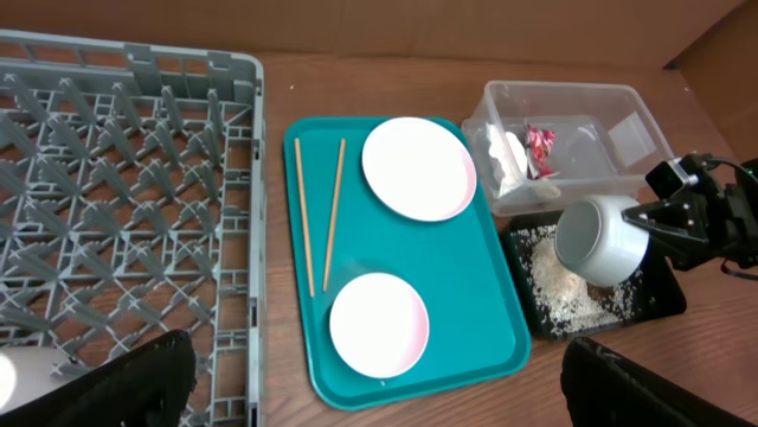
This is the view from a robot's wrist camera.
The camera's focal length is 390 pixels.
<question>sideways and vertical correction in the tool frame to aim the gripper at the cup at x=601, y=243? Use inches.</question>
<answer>right 9.9 in and down 5.9 in</answer>
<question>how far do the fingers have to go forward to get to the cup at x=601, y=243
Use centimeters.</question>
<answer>30.5 cm</answer>
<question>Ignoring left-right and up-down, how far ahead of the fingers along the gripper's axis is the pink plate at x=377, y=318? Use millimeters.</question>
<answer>300 mm</answer>
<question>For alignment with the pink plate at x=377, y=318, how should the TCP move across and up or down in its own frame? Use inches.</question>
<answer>left 0.1 in and down 10.0 in</answer>
